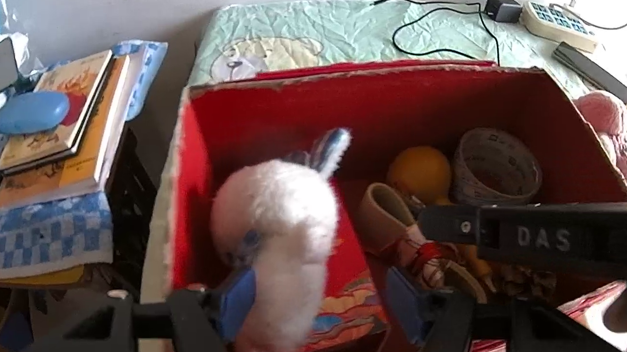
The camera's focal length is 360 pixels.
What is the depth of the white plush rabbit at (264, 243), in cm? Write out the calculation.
Physical size ≈ 6.8 cm
Edge pixels: (212, 235), (329, 253)
Size in the image = √((329 − 212)² + (253 − 235)²) = 118 px
Depth = focal length × physical size / size in the image = 360 × 6.8 / 118 = 20.7 cm
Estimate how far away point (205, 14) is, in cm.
58.4
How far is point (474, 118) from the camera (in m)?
0.301
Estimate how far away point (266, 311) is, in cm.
17.2
